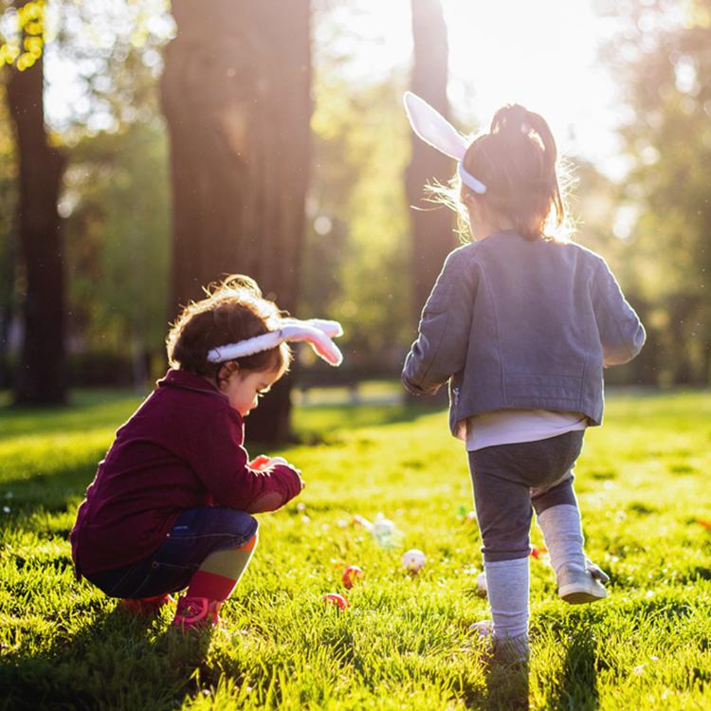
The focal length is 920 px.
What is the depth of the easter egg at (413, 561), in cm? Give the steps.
Edge pixels: (413, 549), (413, 573)
Real size: about 10.8 cm
Size in pixels = 573 - 549 = 24 px
Distance from the camera = focal length * real size / size in pixels = 920 * 10.8 / 24 = 414.0 cm
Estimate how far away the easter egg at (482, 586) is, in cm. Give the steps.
Edge pixels: (481, 572), (481, 596)
Real size: about 9.8 cm
Size in pixels = 596 - 572 = 24 px
Distance from the camera = focal length * real size / size in pixels = 920 * 9.8 / 24 = 375.7 cm
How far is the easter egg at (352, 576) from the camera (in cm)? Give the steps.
Edge pixels: (343, 586), (361, 568)
Real size: about 10.2 cm
Size in pixels = sqrt((361 - 343)^2 + (586 - 568)^2) = 25 px
Distance from the camera = focal length * real size / size in pixels = 920 * 10.2 / 25 = 375.4 cm
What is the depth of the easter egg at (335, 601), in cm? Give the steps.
Edge pixels: (324, 594), (347, 606)
Real size: about 9.5 cm
Size in pixels = sqrt((347 - 324)^2 + (606 - 594)^2) = 26 px
Distance from the camera = focal length * real size / size in pixels = 920 * 9.5 / 26 = 336.2 cm
